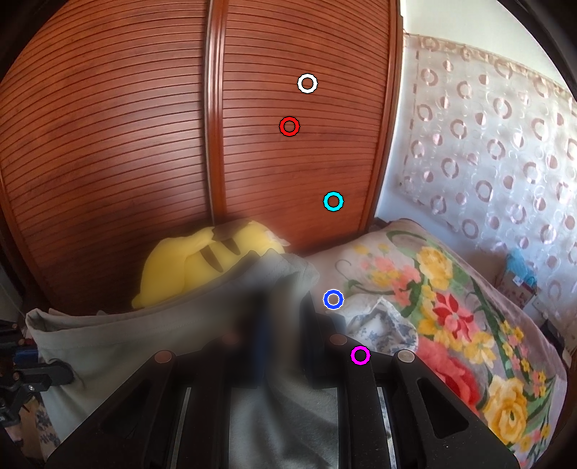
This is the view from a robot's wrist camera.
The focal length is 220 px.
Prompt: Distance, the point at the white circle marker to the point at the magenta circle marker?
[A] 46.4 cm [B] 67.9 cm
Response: [B]

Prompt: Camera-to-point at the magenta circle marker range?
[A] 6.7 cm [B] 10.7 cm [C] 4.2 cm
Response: [A]

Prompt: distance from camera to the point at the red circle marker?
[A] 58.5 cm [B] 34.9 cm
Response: [A]

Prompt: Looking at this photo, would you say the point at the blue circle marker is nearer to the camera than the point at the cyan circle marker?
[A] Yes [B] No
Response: [A]

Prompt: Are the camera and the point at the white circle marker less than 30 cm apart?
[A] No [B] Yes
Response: [A]

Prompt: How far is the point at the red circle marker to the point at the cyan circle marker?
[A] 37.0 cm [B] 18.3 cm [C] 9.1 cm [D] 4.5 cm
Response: [A]

